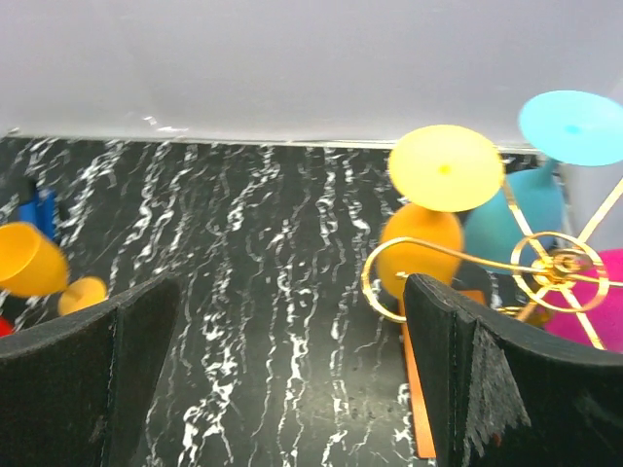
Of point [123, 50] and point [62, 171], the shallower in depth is point [123, 50].
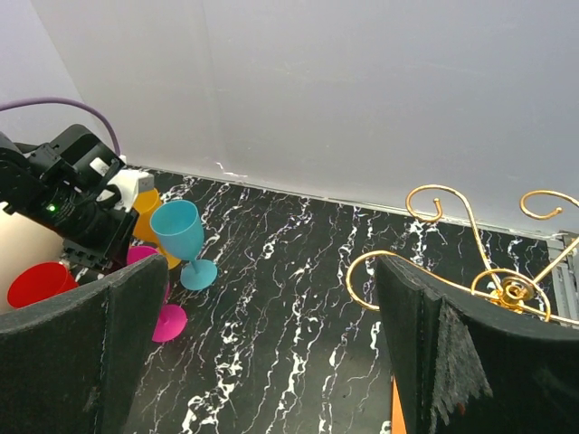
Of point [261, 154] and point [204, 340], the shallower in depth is point [204, 340].
